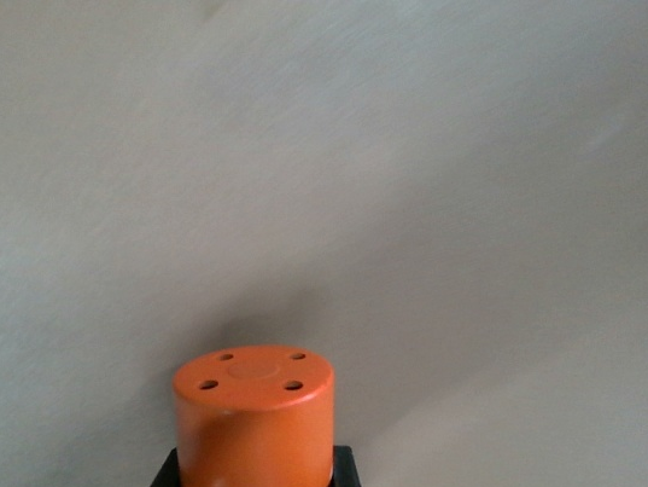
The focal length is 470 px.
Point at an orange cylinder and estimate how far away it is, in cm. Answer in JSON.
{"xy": [254, 405], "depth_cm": 11.3}
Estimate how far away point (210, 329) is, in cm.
16.1
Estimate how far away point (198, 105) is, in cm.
14.5
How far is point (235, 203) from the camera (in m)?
0.15
